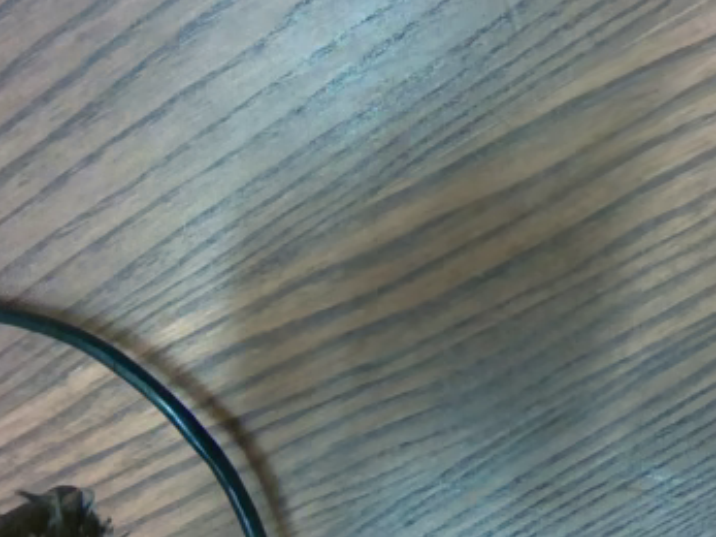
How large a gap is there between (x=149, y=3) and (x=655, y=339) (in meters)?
0.155

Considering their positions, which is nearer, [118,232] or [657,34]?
[657,34]

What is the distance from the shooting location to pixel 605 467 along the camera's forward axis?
0.585 ft

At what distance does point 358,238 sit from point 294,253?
0.017 metres

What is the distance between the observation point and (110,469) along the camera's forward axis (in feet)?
0.635

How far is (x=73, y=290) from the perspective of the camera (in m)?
0.186

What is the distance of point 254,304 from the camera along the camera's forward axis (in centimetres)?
18.1

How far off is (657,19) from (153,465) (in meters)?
0.177

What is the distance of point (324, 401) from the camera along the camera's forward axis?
7.23 inches

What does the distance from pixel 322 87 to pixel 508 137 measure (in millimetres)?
48

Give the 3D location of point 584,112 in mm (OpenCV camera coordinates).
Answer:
(57, -39, 164)

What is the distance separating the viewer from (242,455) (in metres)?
0.189

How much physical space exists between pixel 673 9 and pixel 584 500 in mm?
132

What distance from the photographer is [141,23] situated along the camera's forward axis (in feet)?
0.566

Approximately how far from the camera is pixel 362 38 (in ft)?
0.548

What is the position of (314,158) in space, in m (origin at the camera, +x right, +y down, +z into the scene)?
(-0.010, -0.028, 0.173)

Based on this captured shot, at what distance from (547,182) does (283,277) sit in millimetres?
73

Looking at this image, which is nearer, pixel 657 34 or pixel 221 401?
pixel 657 34

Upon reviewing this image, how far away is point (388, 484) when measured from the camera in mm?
186

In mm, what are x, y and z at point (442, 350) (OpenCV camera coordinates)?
(23, 22, 178)
